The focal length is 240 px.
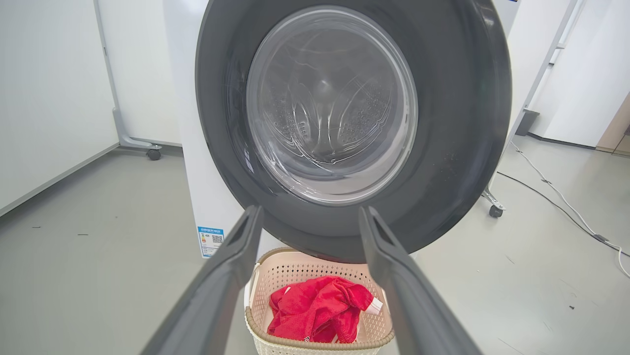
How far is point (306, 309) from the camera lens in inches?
17.93

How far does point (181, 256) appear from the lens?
2.022ft

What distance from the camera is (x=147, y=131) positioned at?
38.96 inches

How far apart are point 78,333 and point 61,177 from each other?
59.1 cm

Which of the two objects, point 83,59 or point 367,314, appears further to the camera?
point 83,59

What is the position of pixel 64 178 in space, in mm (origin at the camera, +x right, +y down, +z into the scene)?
(-845, 24, 773)

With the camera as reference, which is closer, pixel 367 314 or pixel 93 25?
pixel 367 314

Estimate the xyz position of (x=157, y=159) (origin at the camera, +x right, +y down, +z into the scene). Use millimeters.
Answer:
(-661, -52, 994)

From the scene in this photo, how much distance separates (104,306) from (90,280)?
0.085 m

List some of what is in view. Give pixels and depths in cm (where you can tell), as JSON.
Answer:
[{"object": "clothes", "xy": [319, 307], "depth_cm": 42.9}, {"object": "door glass", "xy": [330, 103]}]

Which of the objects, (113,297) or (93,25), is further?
(93,25)

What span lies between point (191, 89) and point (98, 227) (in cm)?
54.4

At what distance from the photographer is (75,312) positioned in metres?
0.452

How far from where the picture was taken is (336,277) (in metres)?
0.493

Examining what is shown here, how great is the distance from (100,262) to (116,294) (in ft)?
0.370

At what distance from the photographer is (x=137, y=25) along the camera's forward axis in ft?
2.606

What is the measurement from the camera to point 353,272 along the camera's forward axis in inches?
20.03

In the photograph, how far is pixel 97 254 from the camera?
571 millimetres
